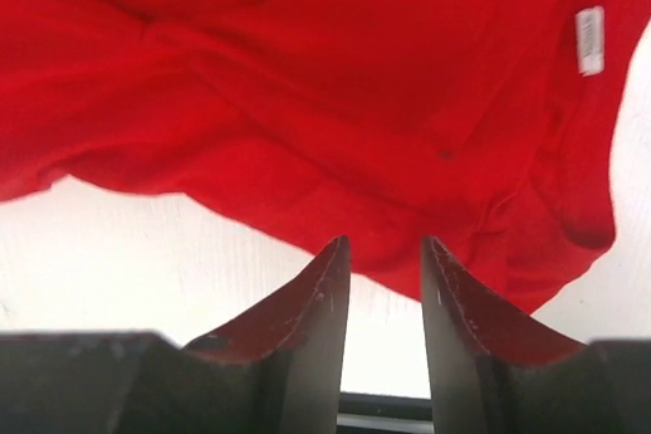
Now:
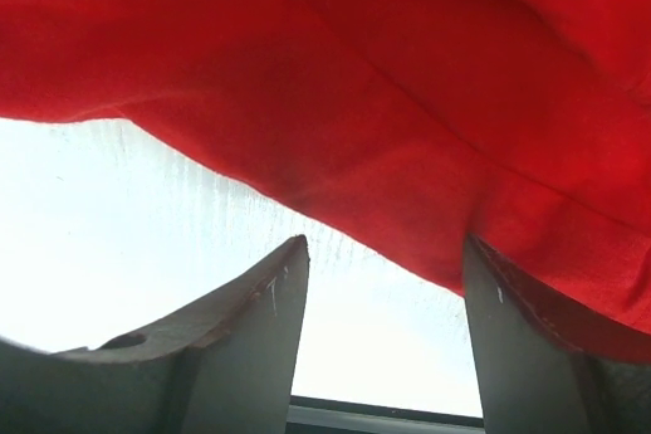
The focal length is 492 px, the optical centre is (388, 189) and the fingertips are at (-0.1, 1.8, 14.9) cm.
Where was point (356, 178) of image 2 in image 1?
[294, 211]
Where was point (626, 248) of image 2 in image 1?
[458, 238]
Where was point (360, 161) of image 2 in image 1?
[294, 202]
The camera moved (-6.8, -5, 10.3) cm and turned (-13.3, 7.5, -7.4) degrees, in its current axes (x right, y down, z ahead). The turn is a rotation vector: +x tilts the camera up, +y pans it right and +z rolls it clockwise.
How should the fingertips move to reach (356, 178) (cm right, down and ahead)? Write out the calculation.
Same point in image 1: (294, 211)
Lens distortion: small
Without the rotation = (294, 211) rotated by (13.3, -7.5, 7.4) degrees = (228, 77)
Disparity in x = 228 - 356 = -128 px
Pixels from centre = 228 - 388 = -160 px
Depth = (focal length * move right - pixels from centre * move ahead) / disparity = (492 * (-6.8) - (-160) * 10.3) / (-128) = (-3345.6 - (-1648)) / (-128) = -1697.6 / (-128) = 13.3 cm
Right of the camera = (x - centre x) * depth / focal length = (356 - 388) * 13.3 / 492 = -0.9 cm
Down from the camera = (y - centre y) * depth / focal length = (178 - 189) * 13.3 / 492 = -0.3 cm
Offset = (right, down, depth) - fingertips = (-0.9, -0.3, 13.3) - (-0.1, 1.8, 14.9) = (-0.8, -2.1, -1.6) cm
Is that point where the fingertips would close? no
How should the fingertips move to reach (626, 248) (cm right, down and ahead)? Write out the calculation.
Same point in image 1: (458, 238)
Lens distortion: small
Without the rotation = (458, 238) rotated by (13.3, -7.5, 7.4) degrees = (394, 128)
Disparity in x = 394 - 626 = -232 px
Pixels from centre = 394 - 388 = 6 px
Depth = (focal length * move right - pixels from centre * move ahead) / disparity = (492 * (-6.8) - 6 * 10.3) / (-232) = (-3345.6 - 61.8) / (-232) = -3407.4 / (-232) = 14.7 cm
Right of the camera = (x - centre x) * depth / focal length = (626 - 388) * 14.7 / 492 = 7.1 cm
Down from the camera = (y - centre y) * depth / focal length = (248 - 189) * 14.7 / 492 = 1.8 cm
Offset = (right, down, depth) - fingertips = (7.1, 1.8, 14.7) - (-0.1, 1.8, 14.9) = (7.2, 0.0, -0.2) cm
Is that point where the fingertips would close? no
